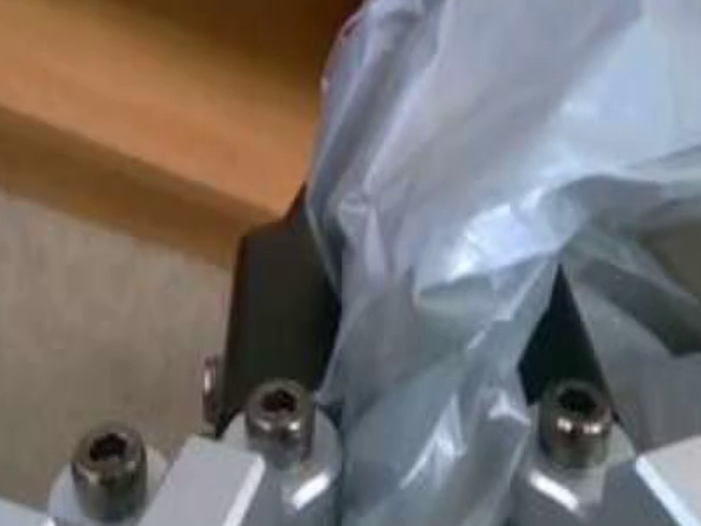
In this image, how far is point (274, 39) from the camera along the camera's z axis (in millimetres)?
532

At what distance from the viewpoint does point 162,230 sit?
498 millimetres

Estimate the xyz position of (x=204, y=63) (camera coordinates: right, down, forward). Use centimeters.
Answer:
(-8.6, -8.8, 49.5)

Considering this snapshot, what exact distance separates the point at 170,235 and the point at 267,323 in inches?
15.56

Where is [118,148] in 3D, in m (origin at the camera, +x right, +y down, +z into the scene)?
(-0.122, -0.046, 0.442)

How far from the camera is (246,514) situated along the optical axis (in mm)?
85

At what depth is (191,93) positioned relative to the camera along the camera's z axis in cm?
48.2

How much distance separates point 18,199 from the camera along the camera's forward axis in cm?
47.6

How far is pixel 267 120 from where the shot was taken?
1.642ft

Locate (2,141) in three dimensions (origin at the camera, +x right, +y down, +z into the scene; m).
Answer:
(-0.187, -0.049, 0.447)

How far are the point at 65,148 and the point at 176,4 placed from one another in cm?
10.9

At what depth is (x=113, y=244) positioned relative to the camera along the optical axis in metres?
0.494

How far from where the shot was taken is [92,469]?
0.095m

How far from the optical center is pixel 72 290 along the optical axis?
1.548ft
